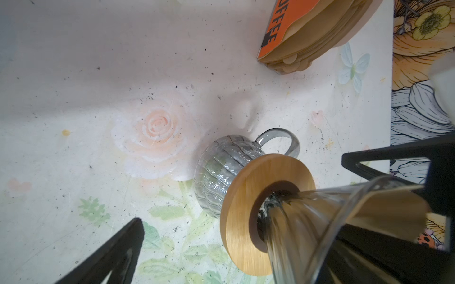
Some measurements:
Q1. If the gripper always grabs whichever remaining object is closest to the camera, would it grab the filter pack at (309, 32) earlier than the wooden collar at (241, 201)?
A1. No.

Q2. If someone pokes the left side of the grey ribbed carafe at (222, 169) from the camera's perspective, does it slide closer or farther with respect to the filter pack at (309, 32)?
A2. Closer.

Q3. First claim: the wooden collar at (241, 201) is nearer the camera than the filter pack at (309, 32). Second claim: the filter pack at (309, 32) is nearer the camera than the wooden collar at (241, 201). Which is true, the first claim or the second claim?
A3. The first claim.

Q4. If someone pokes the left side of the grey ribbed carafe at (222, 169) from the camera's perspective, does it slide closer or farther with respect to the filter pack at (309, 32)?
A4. Closer.

